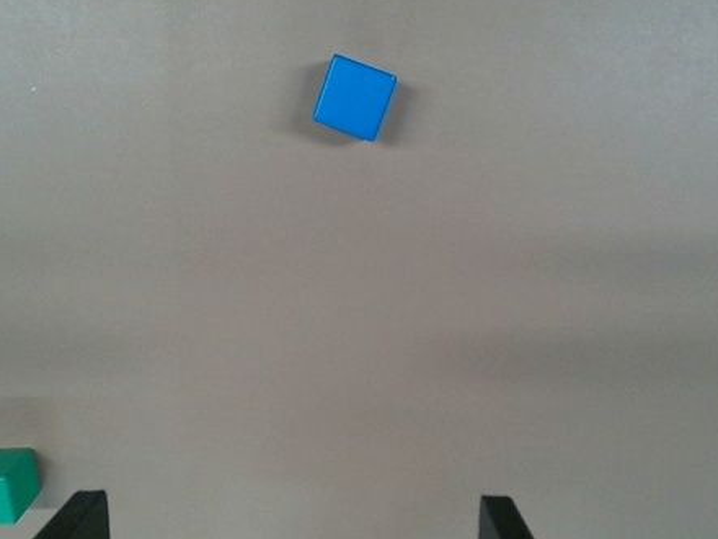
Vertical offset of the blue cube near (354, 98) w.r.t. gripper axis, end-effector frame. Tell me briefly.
Jog 15.8 centimetres up.

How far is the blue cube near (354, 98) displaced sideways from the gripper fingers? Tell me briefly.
My estimate is 2.3 centimetres right.

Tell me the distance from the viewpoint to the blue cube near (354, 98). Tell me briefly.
About 46.1 centimetres.

